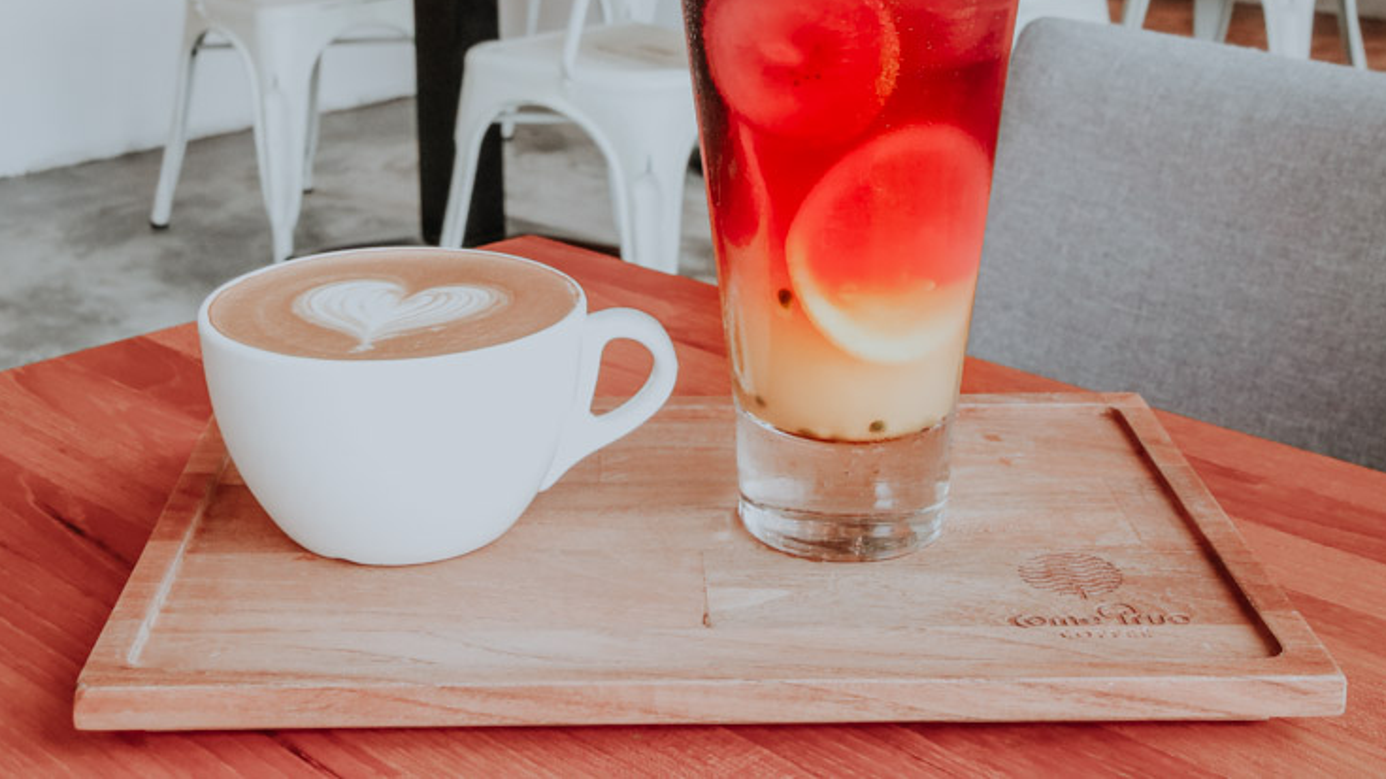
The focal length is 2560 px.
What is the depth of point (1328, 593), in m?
0.606
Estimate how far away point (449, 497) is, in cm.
59.2
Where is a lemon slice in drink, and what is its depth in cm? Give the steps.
Pixel: (894, 246)
Edge pixels: (858, 357), (932, 125)
Span in pixels = sqrt((932 - 858)^2 + (357 - 125)^2) = 244 px
Physical span: about 5.8 cm
Distance = focal length * physical span / span in pixels = 2560 * 5.8 / 244 = 60.9 cm
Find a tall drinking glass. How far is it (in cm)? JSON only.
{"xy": [847, 187], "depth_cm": 60.0}
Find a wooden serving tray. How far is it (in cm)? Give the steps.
Pixel: (734, 612)
Edge pixels: (102, 640), (1271, 583)
Span in pixels = sqrt((1271 - 102)^2 + (640 - 583)^2) = 1170 px
Physical span: about 26.7 cm
Distance = focal length * physical span / span in pixels = 2560 * 26.7 / 1170 = 58.4 cm
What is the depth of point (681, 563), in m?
0.607
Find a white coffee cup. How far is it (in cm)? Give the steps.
Pixel: (413, 395)
Edge pixels: (214, 406), (674, 376)
Span in pixels = sqrt((674 - 214)^2 + (406 - 376)^2) = 461 px
Physical span: about 10.7 cm
Distance = focal length * physical span / span in pixels = 2560 * 10.7 / 461 = 59.4 cm
